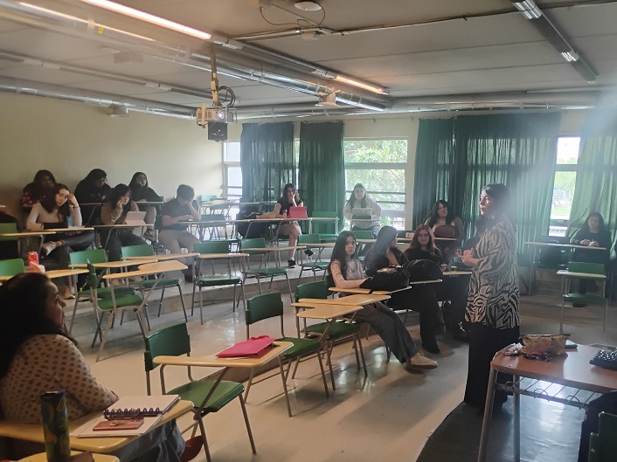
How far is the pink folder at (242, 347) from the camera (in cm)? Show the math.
Edges: (216, 354), (273, 343)
True size ≈ 34.8 cm
Size in pixels = √((273 − 216)² + (354 − 343)²) = 58 px
Focal length ≈ 570 px
Depth = focal length × true size / size in pixels = 570 × 34.8 / 58 = 342.0 cm
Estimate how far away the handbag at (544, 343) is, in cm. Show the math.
Edges: (521, 344), (565, 345)
True size ≈ 20.8 cm
Size in pixels = √((565 − 521)² + (345 − 344)²) = 44 px
Depth = focal length × true size / size in pixels = 570 × 20.8 / 44 = 269.5 cm
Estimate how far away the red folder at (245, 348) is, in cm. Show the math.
Edges: (216, 354), (273, 343)
True size ≈ 34.9 cm
Size in pixels = √((273 − 216)² + (354 − 343)²) = 58 px
Depth = focal length × true size / size in pixels = 570 × 34.9 / 58 = 343.0 cm
